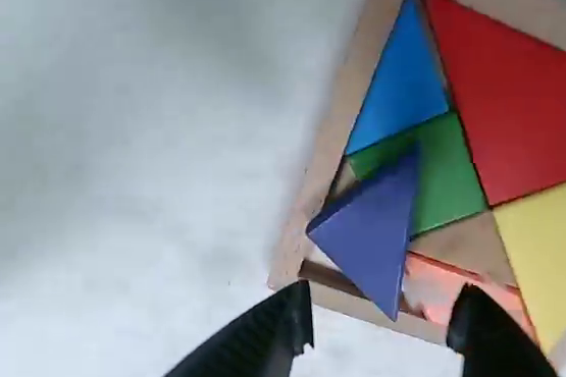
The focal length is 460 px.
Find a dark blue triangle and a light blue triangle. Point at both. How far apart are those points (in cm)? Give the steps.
Dark blue triangle: at (373, 233), depth ~ 16.9 cm
Light blue triangle: at (404, 87), depth ~ 15.2 cm
Offset across the image ~ 4.9 cm
Depth offset = 16.9 - 15.2 = 1.7 cm
Total distance = sqrt(offset across the image**2 + depth offset**2) = sqrt(4.9**2 + 1.7**2) = 5.2 cm
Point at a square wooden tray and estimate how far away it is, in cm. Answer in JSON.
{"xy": [332, 146], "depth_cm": 16.2}
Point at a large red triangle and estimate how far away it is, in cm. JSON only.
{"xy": [530, 107], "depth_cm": 15.6}
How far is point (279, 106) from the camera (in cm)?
15.8
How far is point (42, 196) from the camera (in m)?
0.170
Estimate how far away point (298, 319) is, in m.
0.120
